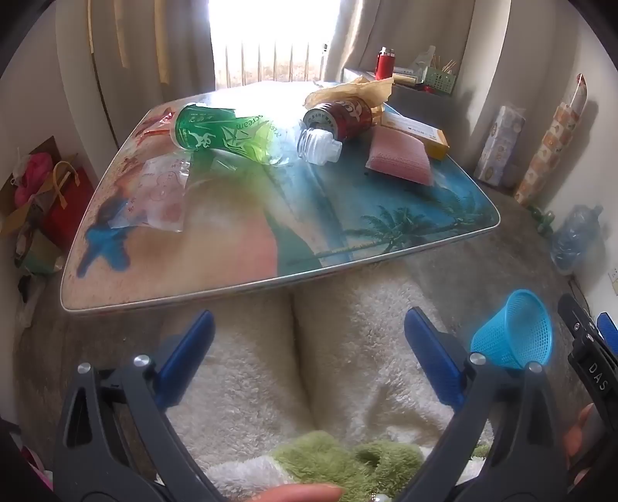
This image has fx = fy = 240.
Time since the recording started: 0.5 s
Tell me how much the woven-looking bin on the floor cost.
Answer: Can't tell from the photo.
Taking the spot near 309,367 as the closer one, how much farther is the red can near 340,116?
Answer: 5.6 centimeters
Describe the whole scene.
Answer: A table with a printed beach picture holds a bottle, a can, plastic packaging and other small items in front of a bright window. Fluffy pale fabric lies below it, and bags, a bin and a large bottle are on the floor around the room. The gripper's dark arms with blue pads reach in from the bottom.
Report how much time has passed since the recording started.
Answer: 0.5 s
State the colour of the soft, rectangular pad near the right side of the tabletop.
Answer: The pad is pink.
Please compute the straight-line distance between the beach-print table near 240,247 and the spot near 309,367.
Answer: 13.6 centimeters
Pixel 446,390 is how far from the camera?
Answer: 6.3 centimeters
